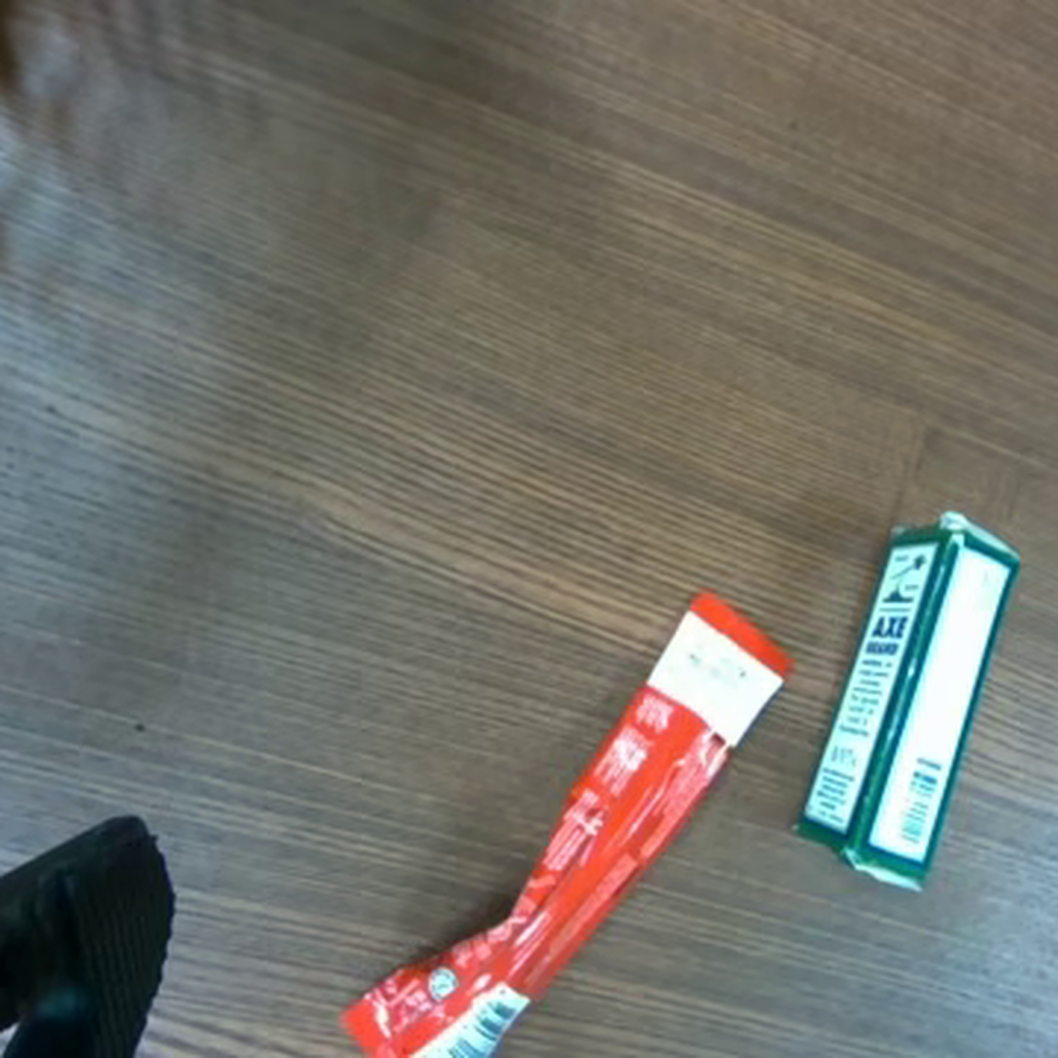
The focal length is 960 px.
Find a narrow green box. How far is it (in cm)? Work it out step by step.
Location: (874, 809)
Edge pixels: (856, 868), (969, 525)
Apparent span = sqrt((969 - 856)^2 + (868 - 525)^2) = 361 px
True span ≈ 9.8 cm
Distance from the camera = focal length * true span / apparent span = 960 * 9.8 / 361 = 26.1 cm
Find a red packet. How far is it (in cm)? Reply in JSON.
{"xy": [445, 1003], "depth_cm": 23.8}
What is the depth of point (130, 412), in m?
0.243
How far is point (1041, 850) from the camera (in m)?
0.299
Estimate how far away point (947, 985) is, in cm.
28.5
